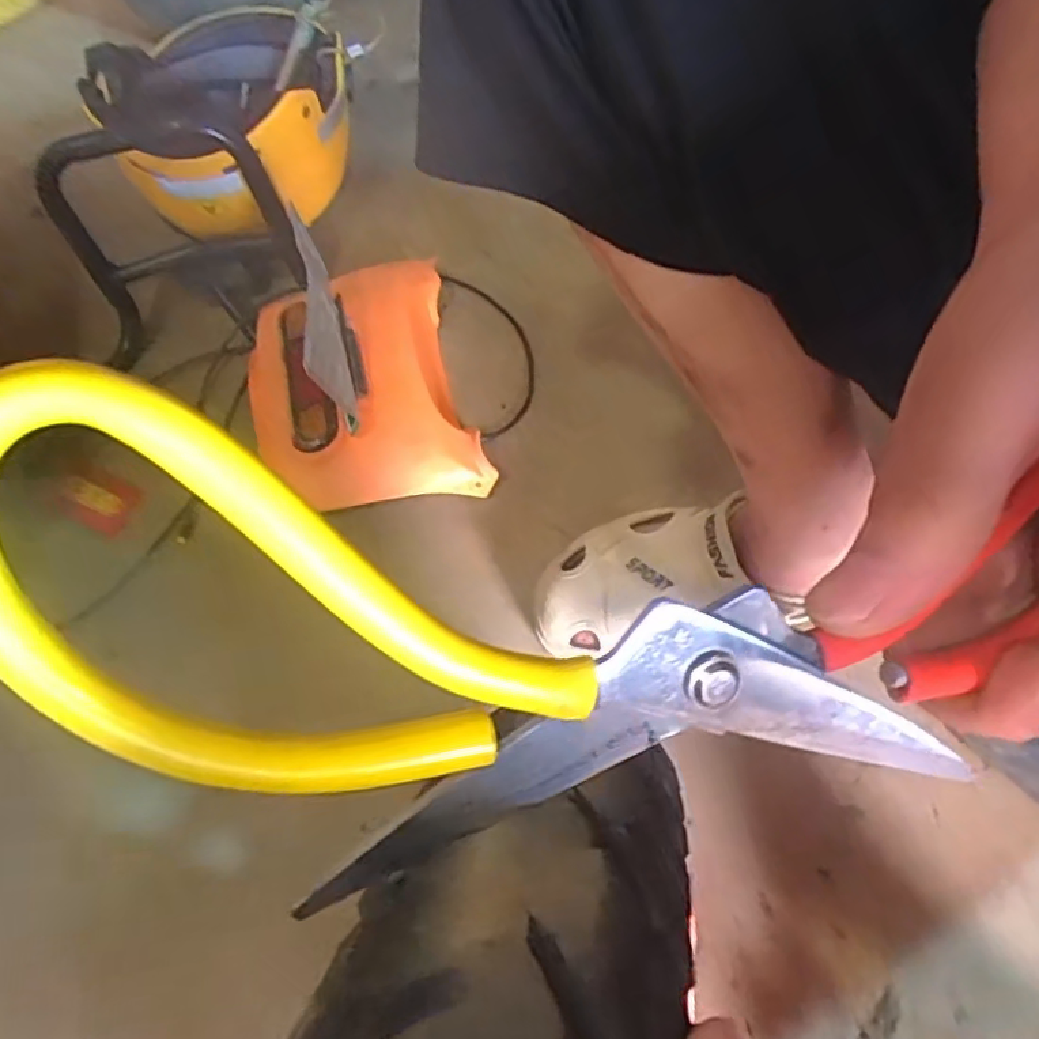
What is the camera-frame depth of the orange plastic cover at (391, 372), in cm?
63.0
